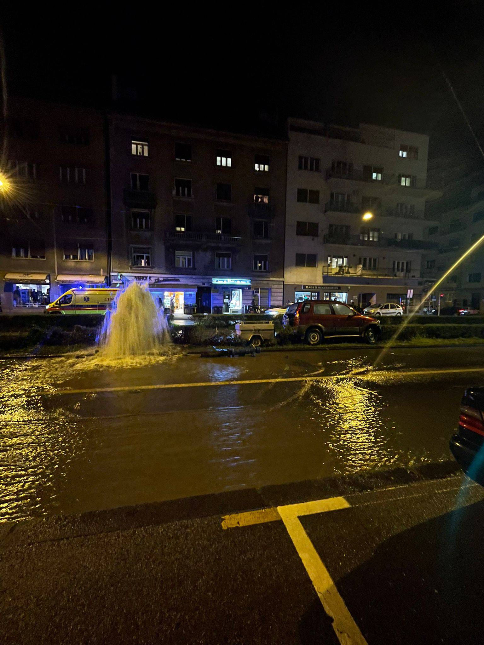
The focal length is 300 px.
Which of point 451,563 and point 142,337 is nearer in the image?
point 451,563

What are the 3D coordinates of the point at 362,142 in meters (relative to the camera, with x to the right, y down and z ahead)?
(13.84, -20.68, 34.59)

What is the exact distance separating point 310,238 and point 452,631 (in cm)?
3371

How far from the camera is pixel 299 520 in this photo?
2900 millimetres

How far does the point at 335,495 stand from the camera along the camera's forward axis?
329 cm

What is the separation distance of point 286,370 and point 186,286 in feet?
74.5

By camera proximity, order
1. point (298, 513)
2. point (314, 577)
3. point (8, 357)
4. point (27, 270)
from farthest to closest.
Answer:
point (27, 270) → point (8, 357) → point (298, 513) → point (314, 577)

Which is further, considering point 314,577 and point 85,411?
point 85,411

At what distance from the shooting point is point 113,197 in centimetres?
2822

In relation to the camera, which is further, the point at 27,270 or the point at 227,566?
the point at 27,270

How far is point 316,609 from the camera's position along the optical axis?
204 cm

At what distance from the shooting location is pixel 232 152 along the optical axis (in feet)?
101

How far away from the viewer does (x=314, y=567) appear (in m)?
2.37

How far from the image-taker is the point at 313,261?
33.5 meters

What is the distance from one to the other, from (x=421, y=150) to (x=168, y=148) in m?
29.8

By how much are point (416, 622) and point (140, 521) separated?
90.2 inches

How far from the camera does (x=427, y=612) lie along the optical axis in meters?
2.03

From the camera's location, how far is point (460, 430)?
3.32 metres

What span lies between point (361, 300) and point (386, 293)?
129 inches

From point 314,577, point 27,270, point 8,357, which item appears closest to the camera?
point 314,577

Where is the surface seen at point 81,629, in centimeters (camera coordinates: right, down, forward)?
(-100, 192, 188)

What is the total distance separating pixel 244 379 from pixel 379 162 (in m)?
36.5

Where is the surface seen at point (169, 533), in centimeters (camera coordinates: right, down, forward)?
(-66, 190, 271)
